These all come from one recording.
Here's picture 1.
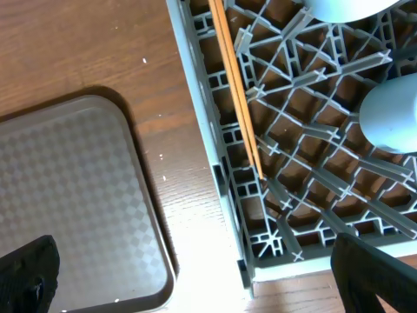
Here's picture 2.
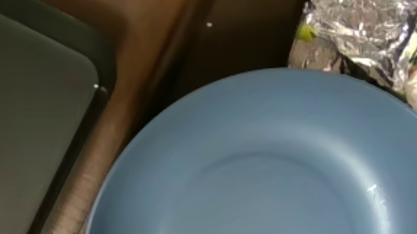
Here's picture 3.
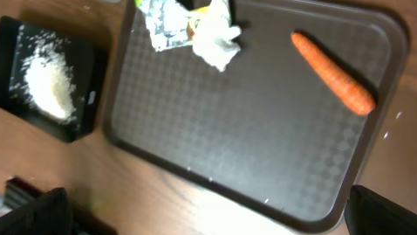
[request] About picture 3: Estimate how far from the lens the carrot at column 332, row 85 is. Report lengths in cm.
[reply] 35
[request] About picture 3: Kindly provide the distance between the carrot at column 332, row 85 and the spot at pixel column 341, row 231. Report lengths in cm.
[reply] 20
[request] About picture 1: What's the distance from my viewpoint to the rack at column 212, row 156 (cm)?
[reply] 25
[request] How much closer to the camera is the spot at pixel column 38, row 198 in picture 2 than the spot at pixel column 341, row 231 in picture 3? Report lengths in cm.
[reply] 12
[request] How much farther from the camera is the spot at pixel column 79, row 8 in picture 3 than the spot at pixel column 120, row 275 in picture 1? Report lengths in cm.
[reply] 13
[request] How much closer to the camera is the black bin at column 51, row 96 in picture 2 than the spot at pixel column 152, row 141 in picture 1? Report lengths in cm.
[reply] 9
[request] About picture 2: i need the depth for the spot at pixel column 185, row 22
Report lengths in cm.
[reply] 28
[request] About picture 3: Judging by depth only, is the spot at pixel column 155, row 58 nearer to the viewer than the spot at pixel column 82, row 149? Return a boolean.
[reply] true
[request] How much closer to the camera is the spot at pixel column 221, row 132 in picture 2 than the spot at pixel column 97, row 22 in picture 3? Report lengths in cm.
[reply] 24
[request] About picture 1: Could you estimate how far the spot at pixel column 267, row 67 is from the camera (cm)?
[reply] 31
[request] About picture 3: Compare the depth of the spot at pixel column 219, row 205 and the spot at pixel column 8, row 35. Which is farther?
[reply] spot at pixel column 8, row 35
